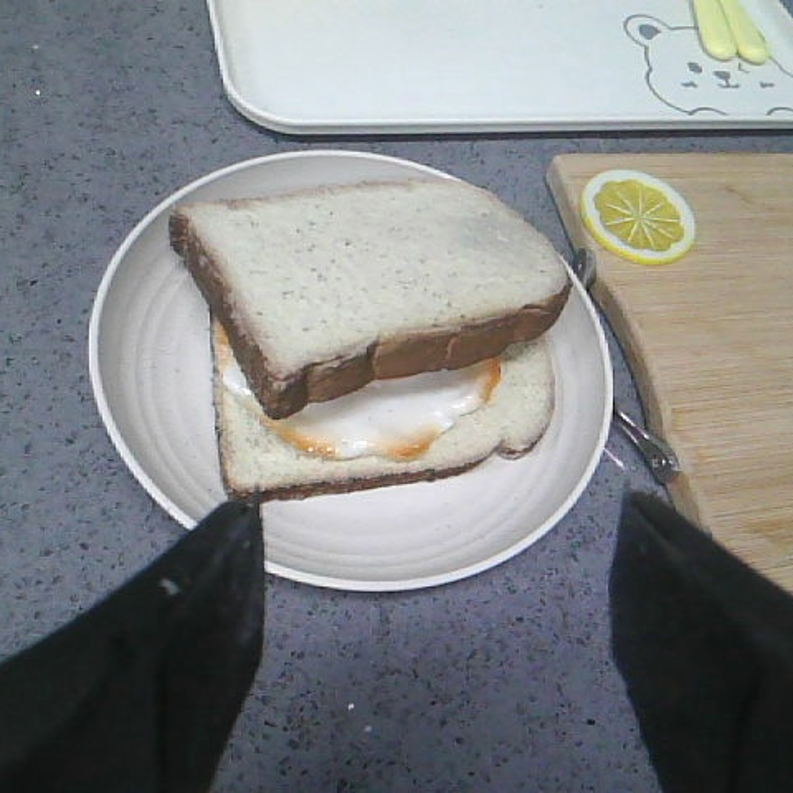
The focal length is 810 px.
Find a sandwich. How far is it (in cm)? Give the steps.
Location: (385, 313)
Edges: (214, 353), (558, 313)
Apparent span = sqrt((558 - 214)**2 + (353 - 313)**2) = 346 px
Real span ~ 12.9 cm
Depth = focal length * real span / apparent span = 810 * 12.9 / 346 = 30.2 cm
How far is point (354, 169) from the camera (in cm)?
36.3
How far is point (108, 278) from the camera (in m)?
0.30
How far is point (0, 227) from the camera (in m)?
0.33
